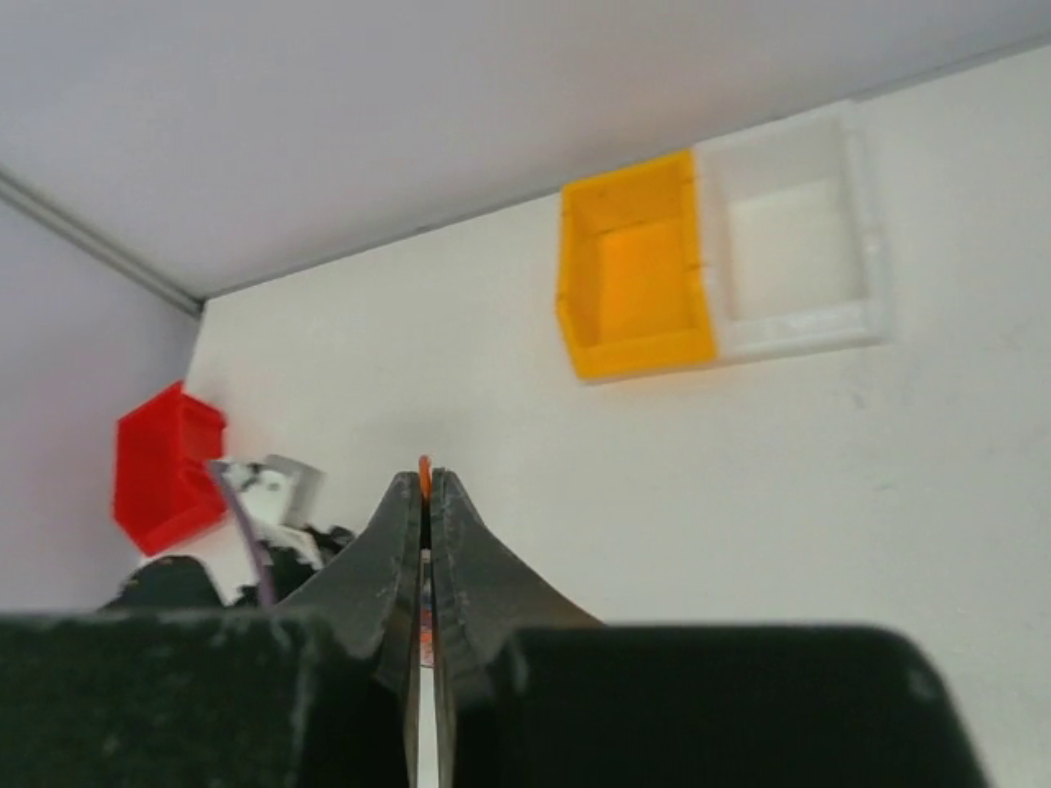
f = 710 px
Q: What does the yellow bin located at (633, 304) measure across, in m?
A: It measures about 0.117m.
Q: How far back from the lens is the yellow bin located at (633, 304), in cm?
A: Roughly 65.8cm from the viewpoint.
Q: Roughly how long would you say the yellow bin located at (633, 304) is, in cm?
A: About 18.4cm.
